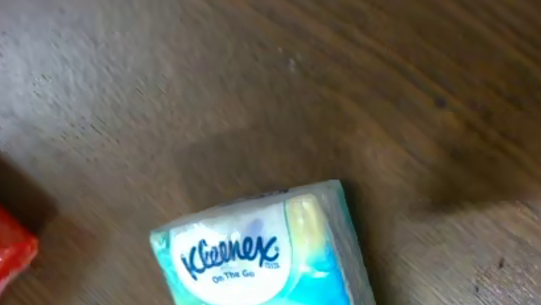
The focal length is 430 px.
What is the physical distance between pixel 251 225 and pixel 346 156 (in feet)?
0.117

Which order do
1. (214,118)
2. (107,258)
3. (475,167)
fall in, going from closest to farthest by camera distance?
(475,167) < (214,118) < (107,258)

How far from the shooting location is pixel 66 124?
0.163 meters

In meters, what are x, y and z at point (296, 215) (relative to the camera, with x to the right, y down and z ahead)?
(0.006, 0.016, 0.104)

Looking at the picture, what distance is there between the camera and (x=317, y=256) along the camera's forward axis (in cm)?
10.3

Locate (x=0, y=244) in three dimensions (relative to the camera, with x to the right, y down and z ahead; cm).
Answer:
(-9.6, 3.3, 15.7)

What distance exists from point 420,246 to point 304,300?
0.038 m

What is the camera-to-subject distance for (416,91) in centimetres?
11.4

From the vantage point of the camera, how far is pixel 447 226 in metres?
0.114

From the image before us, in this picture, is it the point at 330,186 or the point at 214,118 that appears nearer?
the point at 330,186

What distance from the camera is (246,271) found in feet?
0.358

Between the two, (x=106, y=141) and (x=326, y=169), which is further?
(x=106, y=141)

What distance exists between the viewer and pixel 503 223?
10.9 cm

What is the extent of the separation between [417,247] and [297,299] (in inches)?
1.53

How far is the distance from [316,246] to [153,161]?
0.073 meters

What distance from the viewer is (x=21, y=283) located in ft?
0.606

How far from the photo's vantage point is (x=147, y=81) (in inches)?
5.80
